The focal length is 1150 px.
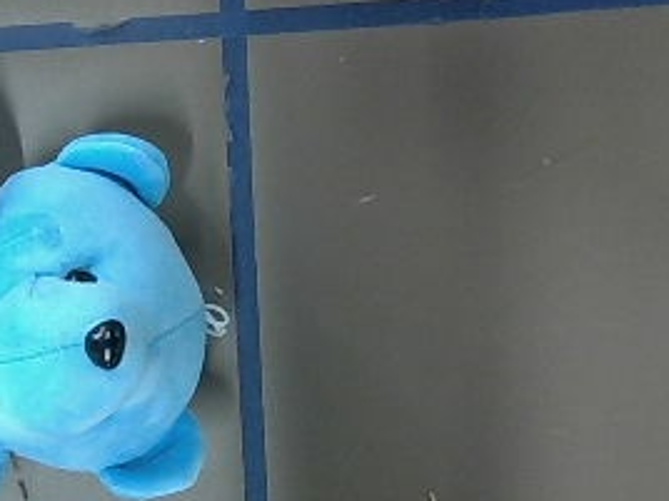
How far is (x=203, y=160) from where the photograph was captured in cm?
46.9

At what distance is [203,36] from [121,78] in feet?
0.121

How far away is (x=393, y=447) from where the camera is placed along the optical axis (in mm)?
492

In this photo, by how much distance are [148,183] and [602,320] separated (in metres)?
0.196

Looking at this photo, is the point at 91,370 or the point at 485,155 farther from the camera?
the point at 485,155

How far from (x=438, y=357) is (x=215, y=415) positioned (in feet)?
0.313

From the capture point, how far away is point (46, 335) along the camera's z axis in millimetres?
385

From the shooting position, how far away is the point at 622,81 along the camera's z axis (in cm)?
48.4

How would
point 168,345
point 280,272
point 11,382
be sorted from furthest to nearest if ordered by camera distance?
point 280,272, point 168,345, point 11,382

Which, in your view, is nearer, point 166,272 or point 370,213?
point 166,272

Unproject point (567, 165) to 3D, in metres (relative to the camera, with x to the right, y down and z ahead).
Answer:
(0.093, -0.034, 0.486)

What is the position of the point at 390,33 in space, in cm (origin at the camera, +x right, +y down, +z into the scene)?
(2.1, -8.6, 47.2)

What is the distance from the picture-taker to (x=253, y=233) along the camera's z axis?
1.557ft

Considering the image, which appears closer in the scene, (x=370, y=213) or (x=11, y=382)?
(x=11, y=382)

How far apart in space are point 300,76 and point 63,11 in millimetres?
98

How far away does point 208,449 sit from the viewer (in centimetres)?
48.4

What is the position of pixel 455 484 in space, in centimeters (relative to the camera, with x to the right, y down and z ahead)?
(5.1, 9.9, 49.6)

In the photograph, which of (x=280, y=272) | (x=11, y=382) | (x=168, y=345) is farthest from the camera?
(x=280, y=272)

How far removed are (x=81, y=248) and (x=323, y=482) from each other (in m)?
0.156

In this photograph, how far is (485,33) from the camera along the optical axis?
0.476m

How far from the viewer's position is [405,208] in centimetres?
48.1

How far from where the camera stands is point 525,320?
491 mm

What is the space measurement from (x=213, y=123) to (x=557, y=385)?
0.589 feet
